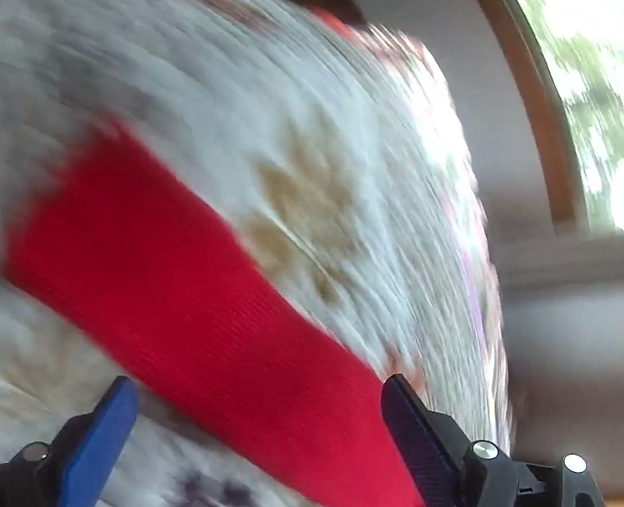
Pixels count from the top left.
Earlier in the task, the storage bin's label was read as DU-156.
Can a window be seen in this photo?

Yes, part of a window is in view at the top right.

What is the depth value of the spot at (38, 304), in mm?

111 mm.

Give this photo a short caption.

Red knitted cloth on floral fabric

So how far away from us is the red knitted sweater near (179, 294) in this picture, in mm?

Roughly 157 mm from the viewpoint.

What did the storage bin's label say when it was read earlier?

The storage bin's label said DU-156.

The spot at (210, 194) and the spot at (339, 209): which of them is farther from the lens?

The spot at (339, 209), by depth.

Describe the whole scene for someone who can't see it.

A long red piece of knitted cloth lies across a pale fabric with a floral pattern, and the gripper's two fingers reach in from the bottom. Behind the fabric are a plain wall and a wood-framed window with greenery outside. The picture is tilted and blurred.

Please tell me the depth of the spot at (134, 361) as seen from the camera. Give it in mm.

Its depth is about 138 mm.

